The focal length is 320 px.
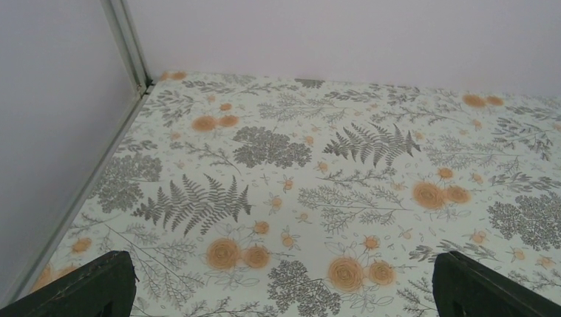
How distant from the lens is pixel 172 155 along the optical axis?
490 mm

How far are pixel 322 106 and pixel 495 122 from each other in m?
0.302

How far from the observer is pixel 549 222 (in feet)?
1.385

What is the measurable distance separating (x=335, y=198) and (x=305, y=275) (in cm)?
11.7

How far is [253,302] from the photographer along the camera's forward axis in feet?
1.143

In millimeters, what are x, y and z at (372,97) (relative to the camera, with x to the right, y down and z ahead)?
(171, -115, 597)

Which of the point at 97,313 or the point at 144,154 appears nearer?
the point at 97,313

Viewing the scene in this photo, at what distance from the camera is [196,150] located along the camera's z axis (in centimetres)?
49.9

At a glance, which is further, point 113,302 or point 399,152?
point 399,152

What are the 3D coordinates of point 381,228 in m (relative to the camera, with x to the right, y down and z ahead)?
(0.129, 0.090, 0.411)

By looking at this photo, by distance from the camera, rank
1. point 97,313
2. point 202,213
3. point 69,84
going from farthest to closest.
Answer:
point 69,84 > point 202,213 > point 97,313

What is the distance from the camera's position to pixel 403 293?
0.357 metres

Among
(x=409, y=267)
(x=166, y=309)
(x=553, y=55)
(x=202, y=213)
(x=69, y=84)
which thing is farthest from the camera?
(x=553, y=55)

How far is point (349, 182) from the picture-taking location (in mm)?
462

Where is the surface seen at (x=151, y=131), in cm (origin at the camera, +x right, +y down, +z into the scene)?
(-21.3, -4.4, 52.4)

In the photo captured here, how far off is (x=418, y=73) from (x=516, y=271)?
0.370 meters

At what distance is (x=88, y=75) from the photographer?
499 mm

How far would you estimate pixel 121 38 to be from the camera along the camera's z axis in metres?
0.570

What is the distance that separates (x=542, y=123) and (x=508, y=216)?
0.244 m

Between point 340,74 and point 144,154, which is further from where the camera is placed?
point 340,74

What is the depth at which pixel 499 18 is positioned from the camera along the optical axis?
0.509m

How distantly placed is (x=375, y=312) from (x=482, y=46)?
0.483 m

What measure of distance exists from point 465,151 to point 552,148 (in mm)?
145
